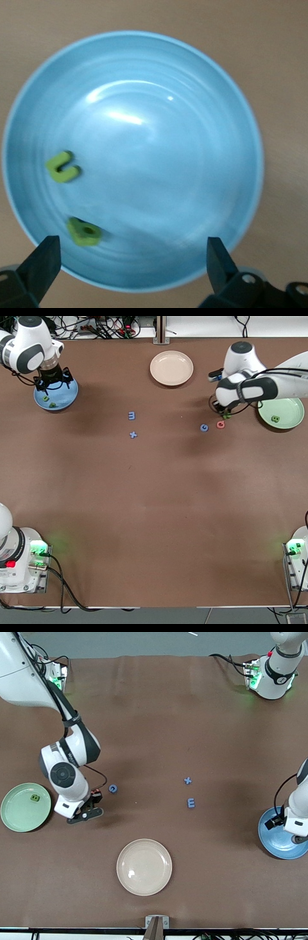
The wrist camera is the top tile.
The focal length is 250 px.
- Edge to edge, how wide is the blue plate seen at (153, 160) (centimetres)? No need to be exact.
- About 20 centimetres.
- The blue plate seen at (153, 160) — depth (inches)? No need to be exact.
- About 8 inches.
